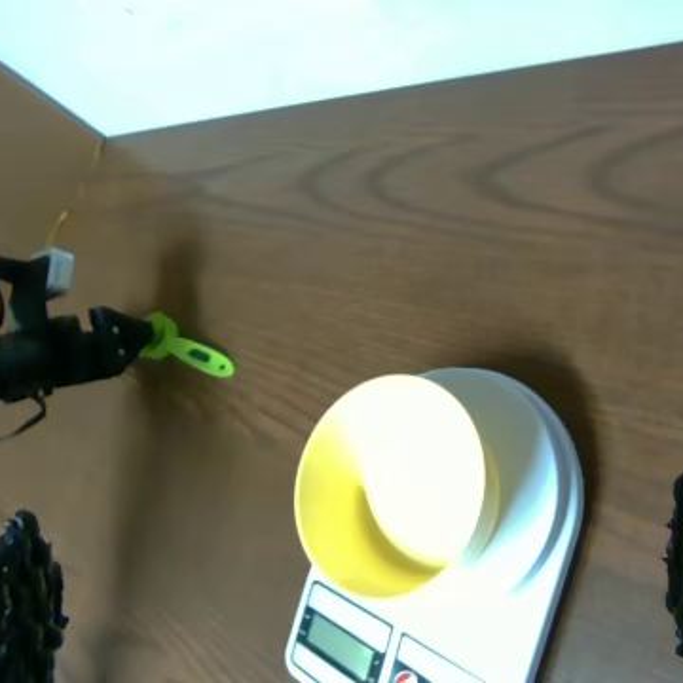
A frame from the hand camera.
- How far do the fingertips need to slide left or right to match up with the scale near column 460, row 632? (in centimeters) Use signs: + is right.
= 6.2
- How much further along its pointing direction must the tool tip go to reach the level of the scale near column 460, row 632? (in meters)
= 0.165
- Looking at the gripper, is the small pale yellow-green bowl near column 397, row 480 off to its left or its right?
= right
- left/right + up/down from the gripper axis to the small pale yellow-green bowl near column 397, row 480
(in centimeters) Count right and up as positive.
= (3.1, -15.8)
